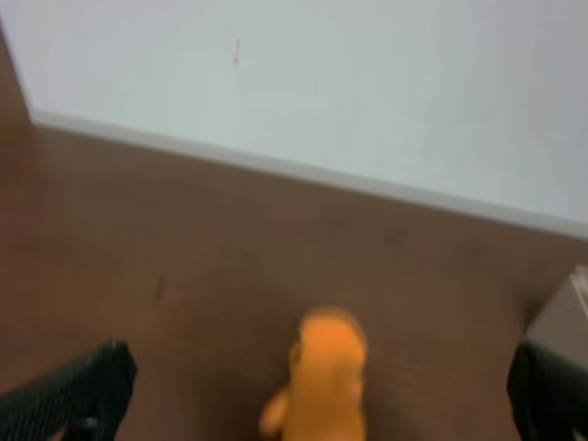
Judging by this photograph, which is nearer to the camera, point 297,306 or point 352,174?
point 297,306

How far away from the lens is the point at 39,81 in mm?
644

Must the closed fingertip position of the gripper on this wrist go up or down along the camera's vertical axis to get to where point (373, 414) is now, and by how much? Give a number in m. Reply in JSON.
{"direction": "down", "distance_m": 0.138}

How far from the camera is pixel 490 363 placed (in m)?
0.396

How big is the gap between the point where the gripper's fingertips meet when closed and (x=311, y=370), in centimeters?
23.1

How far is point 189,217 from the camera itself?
52.4cm

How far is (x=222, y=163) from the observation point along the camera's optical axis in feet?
2.061

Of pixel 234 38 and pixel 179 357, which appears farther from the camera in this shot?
pixel 234 38

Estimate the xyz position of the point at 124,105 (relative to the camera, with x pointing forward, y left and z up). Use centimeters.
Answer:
(63.6, 26.6, 18.0)

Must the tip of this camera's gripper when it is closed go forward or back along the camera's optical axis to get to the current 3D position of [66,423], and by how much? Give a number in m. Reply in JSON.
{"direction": "back", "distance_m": 0.020}

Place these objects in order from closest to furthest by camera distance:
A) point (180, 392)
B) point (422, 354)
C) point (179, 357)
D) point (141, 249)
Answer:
point (180, 392)
point (179, 357)
point (422, 354)
point (141, 249)

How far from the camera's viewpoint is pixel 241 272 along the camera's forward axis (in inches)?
18.13

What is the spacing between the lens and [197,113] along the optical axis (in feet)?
2.015

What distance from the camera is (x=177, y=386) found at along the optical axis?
35.2cm

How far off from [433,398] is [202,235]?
31.6cm

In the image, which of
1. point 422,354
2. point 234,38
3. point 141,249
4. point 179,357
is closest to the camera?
point 179,357

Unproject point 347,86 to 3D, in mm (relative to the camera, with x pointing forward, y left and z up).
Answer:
(537, -73, 182)

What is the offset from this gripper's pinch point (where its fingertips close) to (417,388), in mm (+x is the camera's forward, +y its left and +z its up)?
(273, -112, -125)

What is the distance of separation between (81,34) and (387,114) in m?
0.451

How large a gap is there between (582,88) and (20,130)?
2.650ft

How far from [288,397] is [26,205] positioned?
1.372ft

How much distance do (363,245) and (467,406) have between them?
222 millimetres

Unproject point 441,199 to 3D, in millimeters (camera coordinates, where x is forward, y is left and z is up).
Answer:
(606, -229, 33)

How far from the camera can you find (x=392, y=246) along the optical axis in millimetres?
519

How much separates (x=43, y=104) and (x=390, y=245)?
1.970 ft

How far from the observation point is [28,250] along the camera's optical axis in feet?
1.495

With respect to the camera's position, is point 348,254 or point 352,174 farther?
point 352,174
